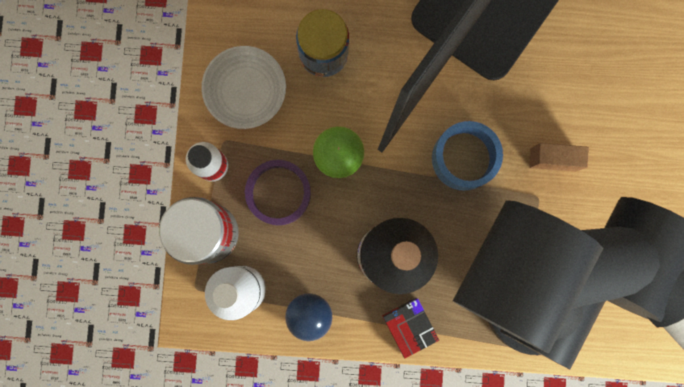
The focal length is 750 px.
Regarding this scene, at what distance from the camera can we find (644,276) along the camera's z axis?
78.6 cm

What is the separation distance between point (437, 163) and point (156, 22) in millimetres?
1190

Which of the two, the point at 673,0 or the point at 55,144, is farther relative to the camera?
the point at 55,144

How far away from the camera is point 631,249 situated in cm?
77.0

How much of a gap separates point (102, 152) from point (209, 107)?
975 mm

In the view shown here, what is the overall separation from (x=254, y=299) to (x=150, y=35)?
1220 mm

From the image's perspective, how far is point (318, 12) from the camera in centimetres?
101.3

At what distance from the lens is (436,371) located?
6.263ft

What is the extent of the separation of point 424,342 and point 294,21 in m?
0.510

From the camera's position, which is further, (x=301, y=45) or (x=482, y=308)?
(x=301, y=45)

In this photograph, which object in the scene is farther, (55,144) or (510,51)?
(55,144)

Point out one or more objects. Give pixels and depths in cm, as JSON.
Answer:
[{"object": "bowl", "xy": [243, 87], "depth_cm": 110.7}, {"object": "jar", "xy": [323, 43], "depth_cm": 101.0}, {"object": "box", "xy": [410, 327], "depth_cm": 105.3}]

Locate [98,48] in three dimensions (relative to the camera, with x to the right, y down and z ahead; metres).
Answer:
(-0.643, -0.383, 1.970)

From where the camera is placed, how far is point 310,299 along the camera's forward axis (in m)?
1.030

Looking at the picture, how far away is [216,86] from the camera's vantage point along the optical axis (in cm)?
109.9

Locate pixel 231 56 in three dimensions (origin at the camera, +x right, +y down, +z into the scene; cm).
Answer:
(-16.3, -20.1, 109.3)

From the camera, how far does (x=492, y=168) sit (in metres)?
1.057

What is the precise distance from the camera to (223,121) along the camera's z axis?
3.525 ft
